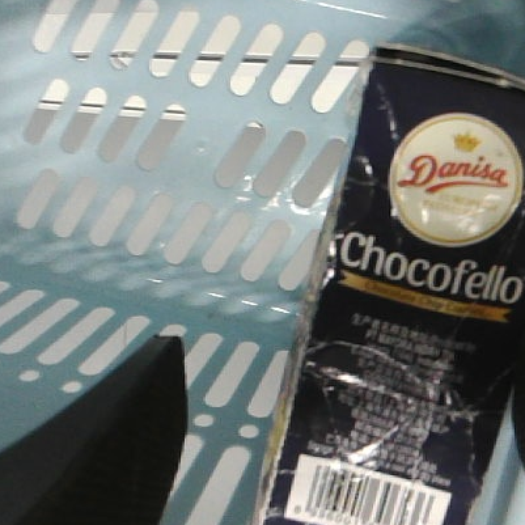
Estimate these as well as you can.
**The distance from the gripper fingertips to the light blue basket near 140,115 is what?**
20.1 centimeters

